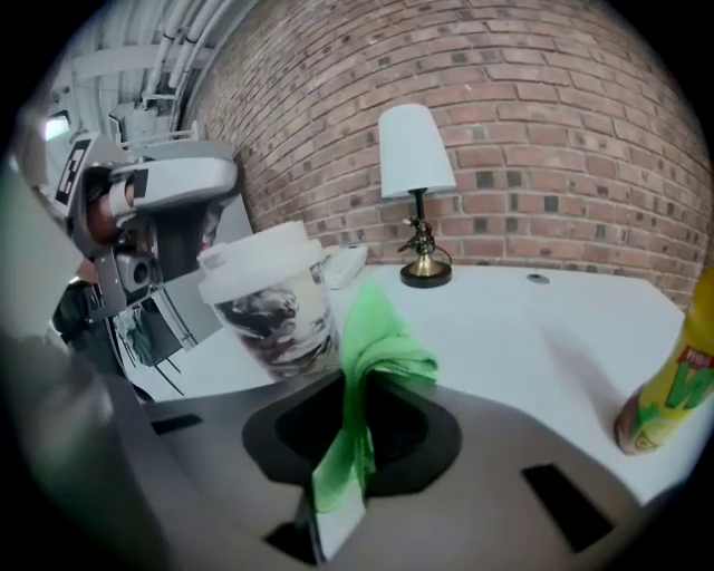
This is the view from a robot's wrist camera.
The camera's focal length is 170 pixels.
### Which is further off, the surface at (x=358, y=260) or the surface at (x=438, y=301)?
The surface at (x=358, y=260).

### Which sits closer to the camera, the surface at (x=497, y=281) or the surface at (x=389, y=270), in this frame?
The surface at (x=497, y=281).

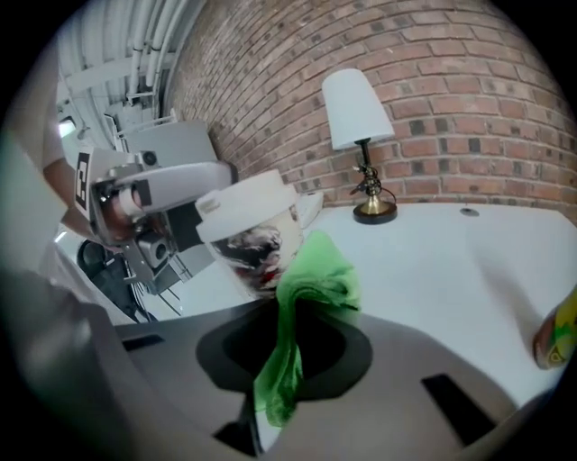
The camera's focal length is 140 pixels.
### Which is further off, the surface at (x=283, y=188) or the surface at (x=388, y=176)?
The surface at (x=388, y=176).

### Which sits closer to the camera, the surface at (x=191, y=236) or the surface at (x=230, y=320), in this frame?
The surface at (x=230, y=320).

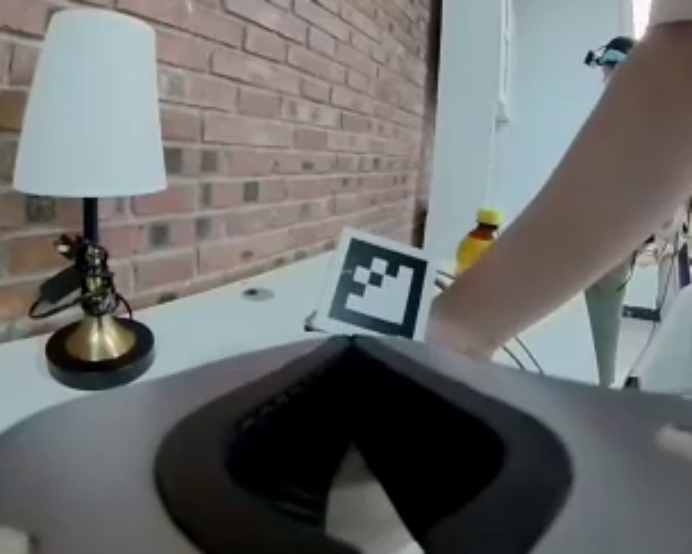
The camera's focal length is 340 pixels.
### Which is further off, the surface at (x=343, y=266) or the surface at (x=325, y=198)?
The surface at (x=325, y=198).

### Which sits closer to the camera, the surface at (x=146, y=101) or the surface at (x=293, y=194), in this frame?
The surface at (x=146, y=101).

